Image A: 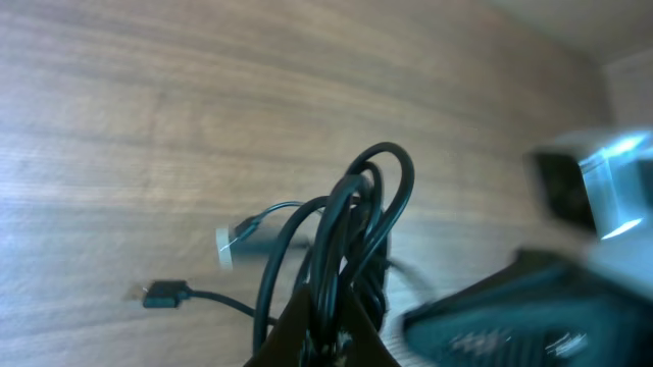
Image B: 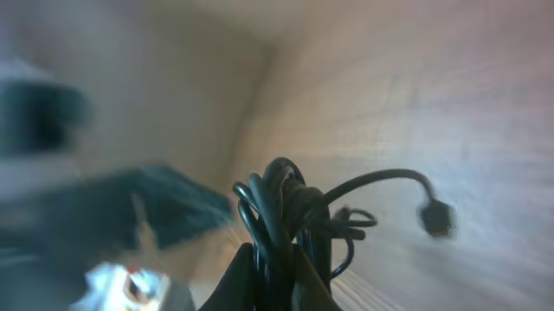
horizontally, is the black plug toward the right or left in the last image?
right
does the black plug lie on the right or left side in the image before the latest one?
left
